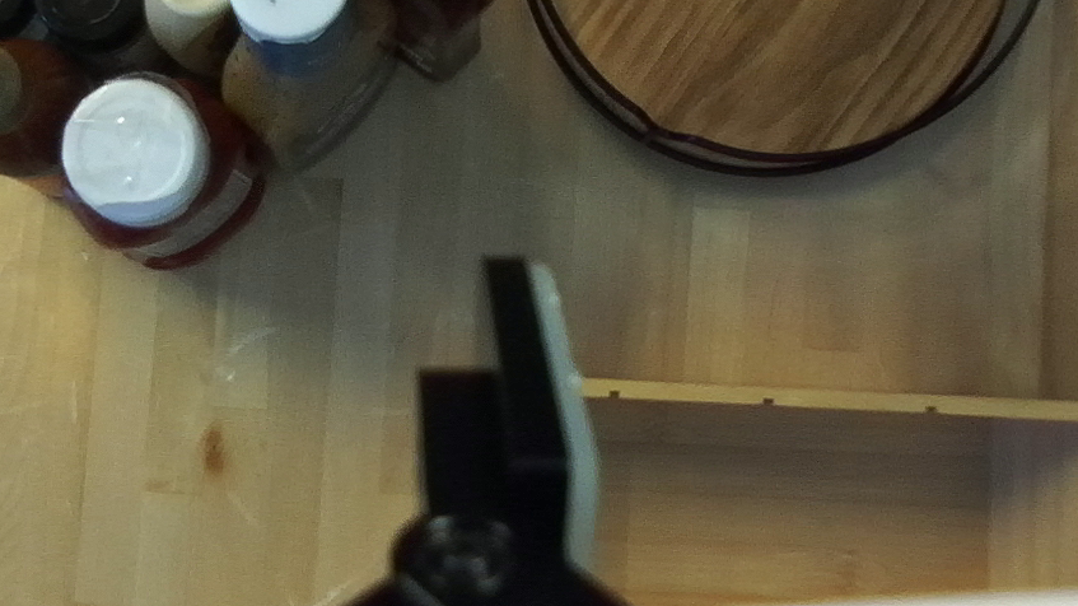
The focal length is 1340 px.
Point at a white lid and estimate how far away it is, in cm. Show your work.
Location: (133, 139)
Edge pixels: (77, 105), (194, 198)
Size in the image = sqrt((194 - 77)^2 + (198 - 105)^2) = 149 px
True size ≈ 5.5 cm
Depth = focal length * true size / size in the image = 1340 * 5.5 / 149 = 49.5 cm
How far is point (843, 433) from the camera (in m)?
0.627
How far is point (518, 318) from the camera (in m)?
0.150
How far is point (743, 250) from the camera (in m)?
0.641
